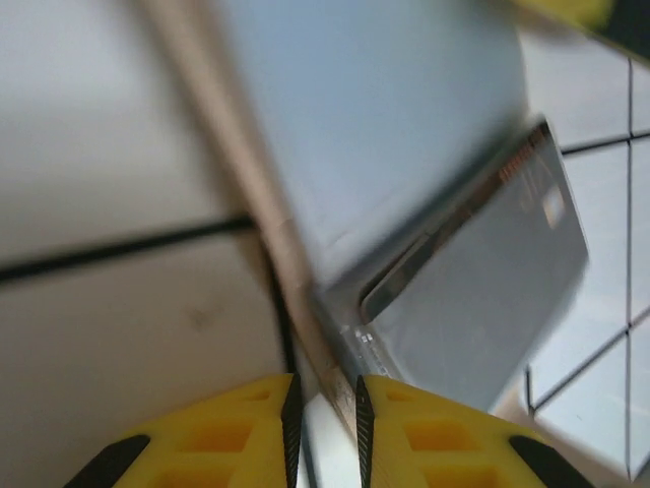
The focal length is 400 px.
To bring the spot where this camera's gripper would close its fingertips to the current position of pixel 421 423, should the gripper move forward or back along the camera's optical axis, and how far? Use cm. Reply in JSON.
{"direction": "back", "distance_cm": 2.4}

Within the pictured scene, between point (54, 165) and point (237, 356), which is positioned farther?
point (237, 356)

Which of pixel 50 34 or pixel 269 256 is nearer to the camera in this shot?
pixel 50 34

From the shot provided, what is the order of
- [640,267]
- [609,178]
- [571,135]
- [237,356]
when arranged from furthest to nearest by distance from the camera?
[640,267] > [609,178] > [571,135] > [237,356]

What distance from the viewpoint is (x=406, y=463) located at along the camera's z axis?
5.6 centimetres

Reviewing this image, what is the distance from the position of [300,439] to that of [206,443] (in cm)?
3.2

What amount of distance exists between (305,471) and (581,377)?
152 millimetres

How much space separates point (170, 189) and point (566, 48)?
156 mm

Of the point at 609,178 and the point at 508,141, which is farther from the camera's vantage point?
the point at 609,178

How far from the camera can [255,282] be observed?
0.086 meters

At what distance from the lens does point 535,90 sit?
0.141 metres

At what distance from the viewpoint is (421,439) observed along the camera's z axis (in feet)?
0.231

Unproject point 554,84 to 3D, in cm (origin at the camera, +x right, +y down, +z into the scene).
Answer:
(8.5, -6.0, 14.7)

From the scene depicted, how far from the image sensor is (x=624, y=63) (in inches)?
7.08

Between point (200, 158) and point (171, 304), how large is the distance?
1.13 inches

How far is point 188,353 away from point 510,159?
0.100 m

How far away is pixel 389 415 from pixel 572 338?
0.476ft

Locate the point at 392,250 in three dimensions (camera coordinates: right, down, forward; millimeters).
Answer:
(17, 1, 101)

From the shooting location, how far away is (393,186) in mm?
106

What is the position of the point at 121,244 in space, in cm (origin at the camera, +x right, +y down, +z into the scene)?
(-3.6, 0.0, 7.1)

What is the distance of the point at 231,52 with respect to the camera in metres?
0.080

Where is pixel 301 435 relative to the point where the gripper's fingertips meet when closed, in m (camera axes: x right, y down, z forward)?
(-0.007, 0.012, 0.004)

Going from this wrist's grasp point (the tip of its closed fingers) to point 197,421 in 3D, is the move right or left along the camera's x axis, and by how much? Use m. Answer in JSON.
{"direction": "left", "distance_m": 0.023}

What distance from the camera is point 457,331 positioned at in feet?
0.339

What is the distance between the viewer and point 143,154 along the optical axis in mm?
72

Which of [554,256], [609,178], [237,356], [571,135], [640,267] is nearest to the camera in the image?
[237,356]

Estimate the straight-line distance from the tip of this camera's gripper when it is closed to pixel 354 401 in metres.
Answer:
0.007
